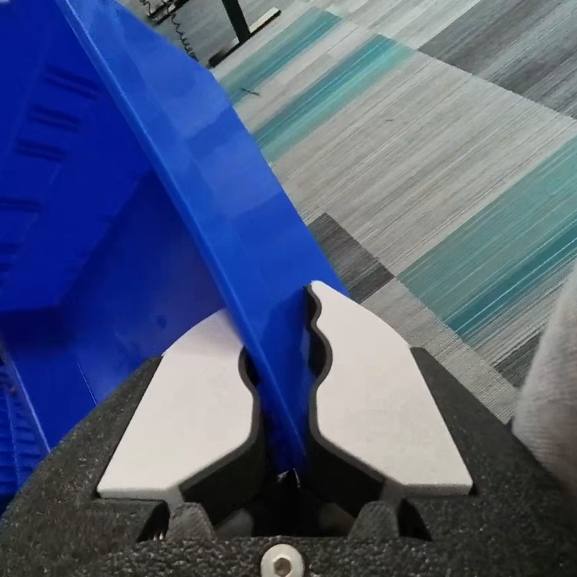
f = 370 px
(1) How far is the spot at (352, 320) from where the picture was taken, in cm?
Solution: Approximately 10.5 cm.
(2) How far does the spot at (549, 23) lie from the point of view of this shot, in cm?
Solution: About 176.1 cm.
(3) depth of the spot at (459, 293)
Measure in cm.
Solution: Roughly 131.2 cm.
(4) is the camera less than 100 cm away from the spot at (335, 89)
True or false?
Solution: false
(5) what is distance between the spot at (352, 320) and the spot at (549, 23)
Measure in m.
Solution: About 2.340 m.
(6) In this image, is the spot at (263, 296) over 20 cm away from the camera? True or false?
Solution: false
